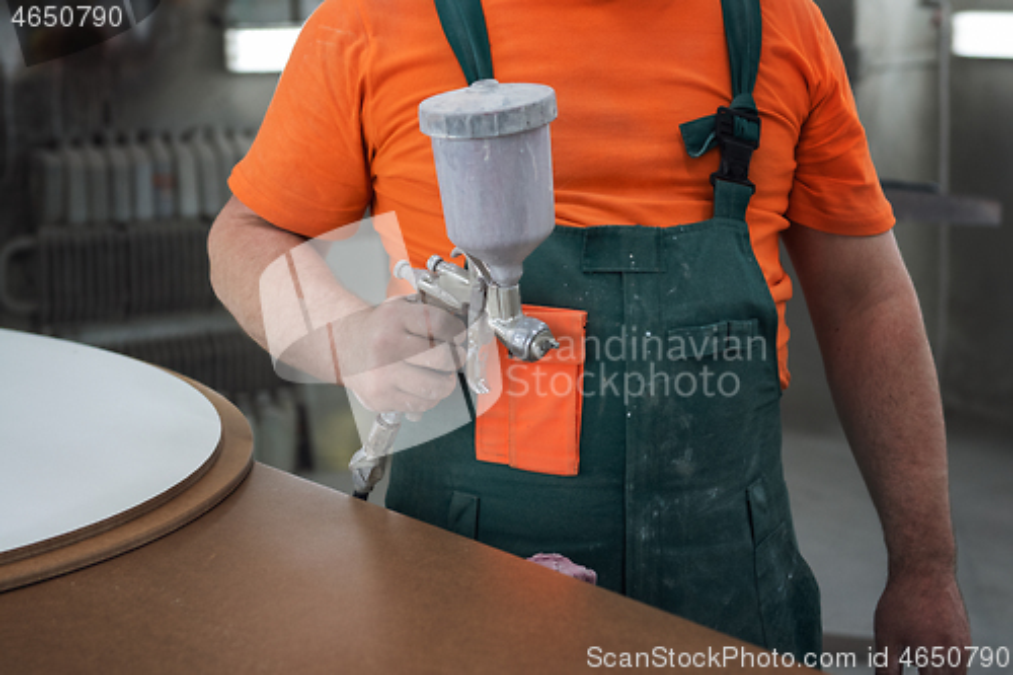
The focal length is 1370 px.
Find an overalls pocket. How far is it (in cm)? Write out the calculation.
Position in the image: (539, 404)
Endpoints: (517, 467), (568, 311)
Span in the image = √((568 − 517)² + (467 − 311)²) = 164 px
Real span ≈ 14.6 cm
Depth = focal length × real span ÷ span in the image = 1370 × 14.6 ÷ 164 = 122.0 cm
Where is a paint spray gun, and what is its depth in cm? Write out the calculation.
Position in the image: (483, 234)
Endpoints: (365, 497), (519, 84)
Span in the image = √((519 − 365)² + (497 − 84)²) = 441 px
Real span ≈ 31.4 cm
Depth = focal length × real span ÷ span in the image = 1370 × 31.4 ÷ 441 = 97.5 cm
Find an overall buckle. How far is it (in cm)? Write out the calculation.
Position in the image: (734, 146)
Endpoints: (732, 108), (738, 183)
Span in the image = √((738 − 732)² + (183 − 108)²) = 75 px
Real span ≈ 6.8 cm
Depth = focal length × real span ÷ span in the image = 1370 × 6.8 ÷ 75 = 124.2 cm
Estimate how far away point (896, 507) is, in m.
1.407
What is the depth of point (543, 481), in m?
1.228
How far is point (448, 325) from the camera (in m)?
1.118
